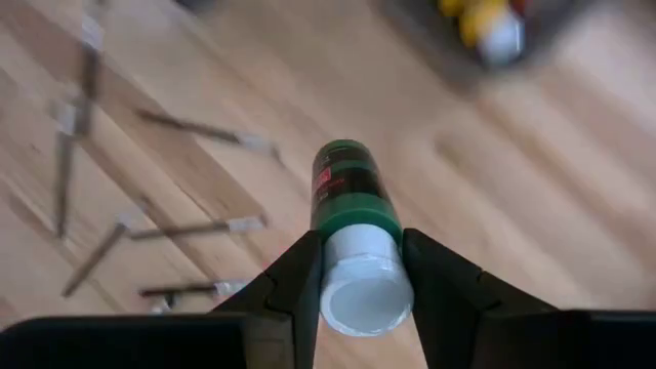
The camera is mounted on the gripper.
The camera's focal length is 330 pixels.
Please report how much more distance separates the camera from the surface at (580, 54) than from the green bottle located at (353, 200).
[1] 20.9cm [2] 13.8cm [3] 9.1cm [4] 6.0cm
2
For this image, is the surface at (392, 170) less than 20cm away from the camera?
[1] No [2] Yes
1
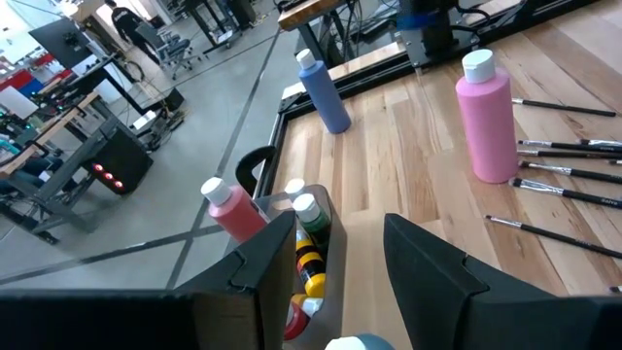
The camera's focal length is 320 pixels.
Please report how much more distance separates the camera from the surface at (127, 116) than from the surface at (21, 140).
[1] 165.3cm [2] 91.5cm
1
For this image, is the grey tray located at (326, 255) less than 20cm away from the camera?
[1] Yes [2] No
2
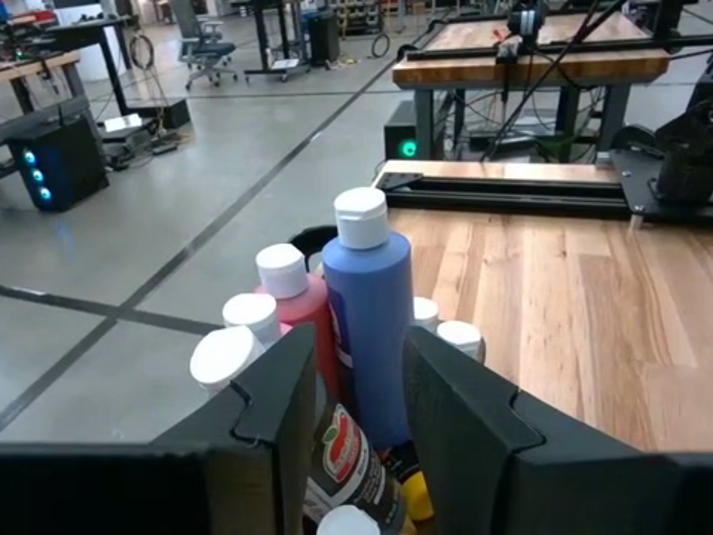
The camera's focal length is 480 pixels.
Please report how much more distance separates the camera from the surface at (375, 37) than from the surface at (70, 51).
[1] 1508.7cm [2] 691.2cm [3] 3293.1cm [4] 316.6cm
4
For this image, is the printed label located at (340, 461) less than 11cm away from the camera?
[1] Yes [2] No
2
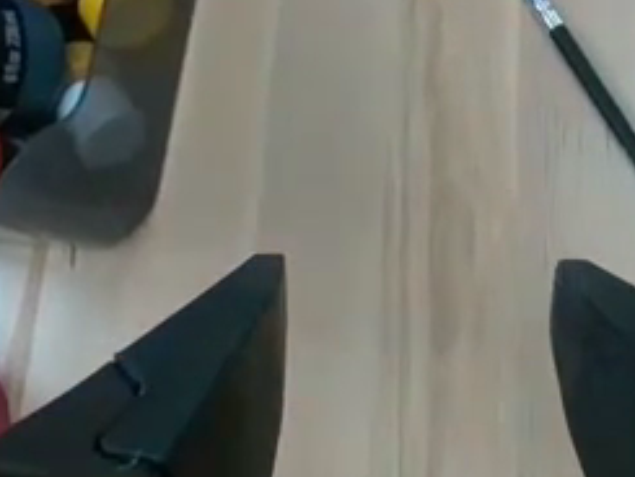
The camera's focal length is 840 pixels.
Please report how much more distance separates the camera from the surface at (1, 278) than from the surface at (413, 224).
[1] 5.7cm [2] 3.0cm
1
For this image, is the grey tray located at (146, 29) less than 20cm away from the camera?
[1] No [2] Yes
1
